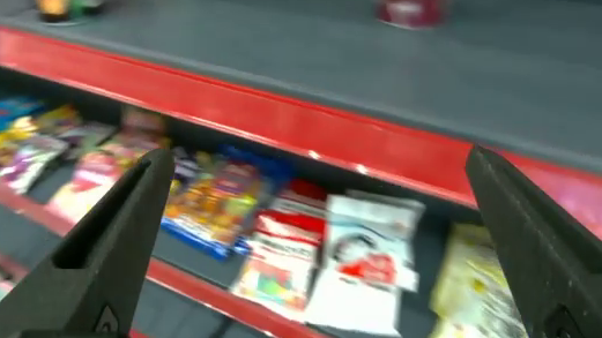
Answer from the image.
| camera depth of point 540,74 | 0.32 m. |
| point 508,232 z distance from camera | 0.10 m. |
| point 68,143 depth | 0.85 m. |
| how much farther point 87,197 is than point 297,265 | 0.14 m. |
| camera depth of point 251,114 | 0.30 m. |
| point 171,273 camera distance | 0.65 m. |
